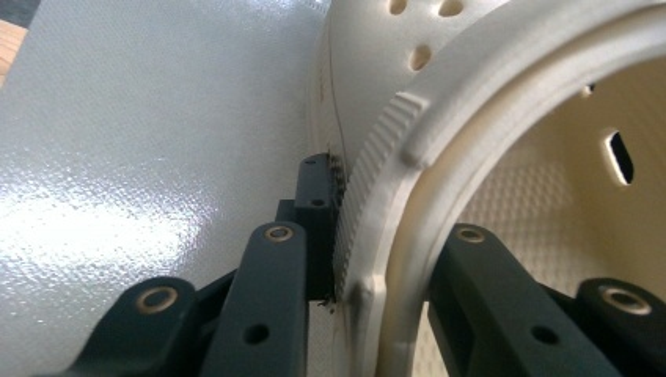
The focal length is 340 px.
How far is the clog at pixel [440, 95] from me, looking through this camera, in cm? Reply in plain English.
I'd estimate 6.1 cm.

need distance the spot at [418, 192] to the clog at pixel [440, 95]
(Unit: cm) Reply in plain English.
roughly 1.9 cm

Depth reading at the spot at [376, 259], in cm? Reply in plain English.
I'd say 6.8 cm.

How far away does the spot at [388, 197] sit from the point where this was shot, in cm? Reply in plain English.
The depth is 6.5 cm.

